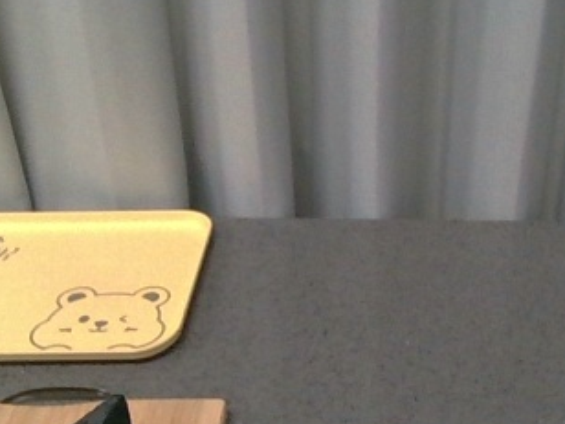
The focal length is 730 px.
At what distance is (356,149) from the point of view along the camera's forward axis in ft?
2.44

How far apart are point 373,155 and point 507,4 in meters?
0.19

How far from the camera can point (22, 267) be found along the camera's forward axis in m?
0.69

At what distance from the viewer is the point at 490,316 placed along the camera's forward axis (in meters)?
0.58

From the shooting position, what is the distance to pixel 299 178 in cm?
78.6

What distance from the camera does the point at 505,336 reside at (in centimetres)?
55.8

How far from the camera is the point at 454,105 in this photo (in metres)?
0.73

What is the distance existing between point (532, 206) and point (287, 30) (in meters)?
0.31

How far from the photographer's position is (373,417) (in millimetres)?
488

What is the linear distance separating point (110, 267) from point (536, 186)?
0.43 meters

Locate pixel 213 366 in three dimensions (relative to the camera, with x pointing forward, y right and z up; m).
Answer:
(0.551, -0.050, -0.116)

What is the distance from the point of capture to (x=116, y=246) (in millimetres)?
720

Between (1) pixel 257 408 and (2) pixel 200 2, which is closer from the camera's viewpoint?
(1) pixel 257 408

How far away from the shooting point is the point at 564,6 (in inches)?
25.71

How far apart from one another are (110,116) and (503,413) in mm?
453

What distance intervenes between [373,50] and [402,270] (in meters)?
0.21

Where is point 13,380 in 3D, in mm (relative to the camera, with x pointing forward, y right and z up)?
(554, -196, -125)

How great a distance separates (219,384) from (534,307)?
26.8cm

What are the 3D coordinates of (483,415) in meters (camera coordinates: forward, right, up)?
(0.481, 0.137, -0.139)
